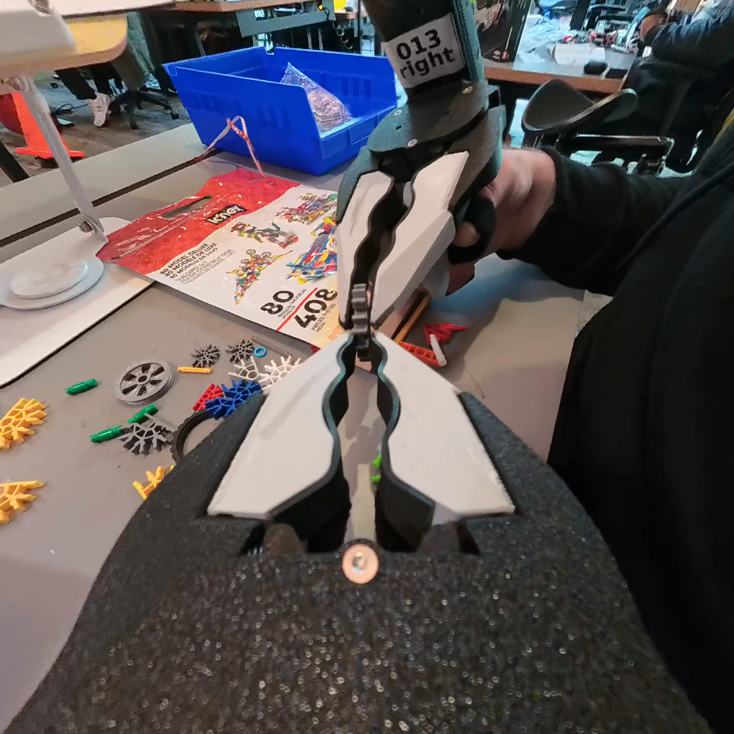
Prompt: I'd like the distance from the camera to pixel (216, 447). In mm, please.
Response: 77 mm.

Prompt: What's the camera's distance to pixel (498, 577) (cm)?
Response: 5.0 cm from the camera.

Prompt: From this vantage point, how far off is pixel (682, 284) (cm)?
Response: Approximately 16.8 cm.

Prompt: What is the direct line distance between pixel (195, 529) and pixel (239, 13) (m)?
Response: ~2.562 m

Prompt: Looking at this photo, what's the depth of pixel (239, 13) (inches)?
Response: It's roughly 64.5 in from the lens.

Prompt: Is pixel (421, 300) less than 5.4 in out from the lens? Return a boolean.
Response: False

